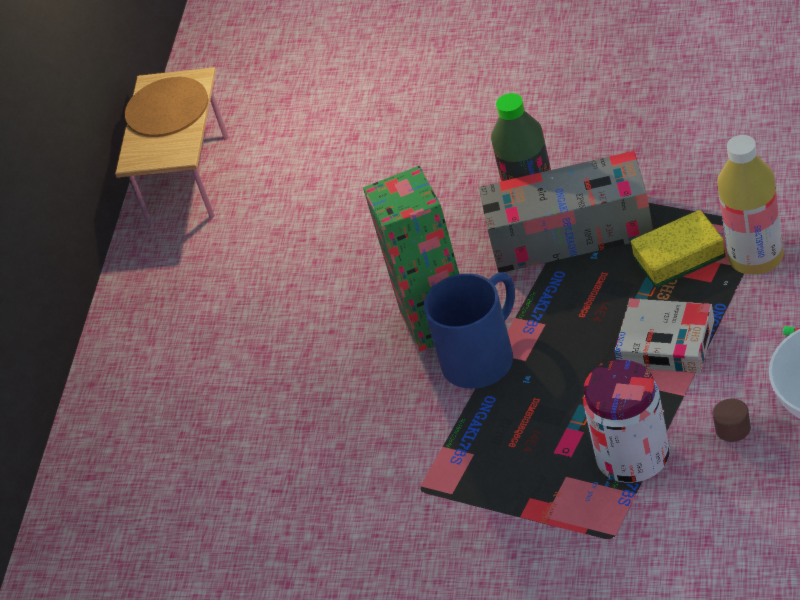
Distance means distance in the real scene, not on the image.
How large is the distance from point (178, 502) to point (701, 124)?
76.3cm

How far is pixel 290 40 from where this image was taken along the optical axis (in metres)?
2.926

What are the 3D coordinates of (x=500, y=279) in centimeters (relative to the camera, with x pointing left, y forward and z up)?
(-10.8, 243.8, 2.2)

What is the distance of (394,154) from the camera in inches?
107.58

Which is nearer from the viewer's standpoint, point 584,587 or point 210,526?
point 584,587

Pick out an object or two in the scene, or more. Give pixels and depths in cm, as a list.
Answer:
- cylinder [731, 420]: 230.5 cm
- box [411, 243]: 238.8 cm

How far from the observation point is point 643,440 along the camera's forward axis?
226.2 centimetres

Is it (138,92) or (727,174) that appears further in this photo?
(138,92)

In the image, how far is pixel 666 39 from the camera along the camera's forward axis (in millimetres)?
2775

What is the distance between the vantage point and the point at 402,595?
2.274 m

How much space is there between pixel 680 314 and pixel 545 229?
193 millimetres

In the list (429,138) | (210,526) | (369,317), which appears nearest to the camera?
(210,526)

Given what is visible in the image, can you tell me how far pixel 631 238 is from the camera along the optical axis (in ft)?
8.338

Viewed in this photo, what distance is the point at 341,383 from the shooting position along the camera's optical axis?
98.07 inches

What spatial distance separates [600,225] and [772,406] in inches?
12.15

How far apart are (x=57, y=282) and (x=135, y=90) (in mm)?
310

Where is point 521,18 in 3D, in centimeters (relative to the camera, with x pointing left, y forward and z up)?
(-15.3, 286.0, 35.5)

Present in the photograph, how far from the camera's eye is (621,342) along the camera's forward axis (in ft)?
7.906
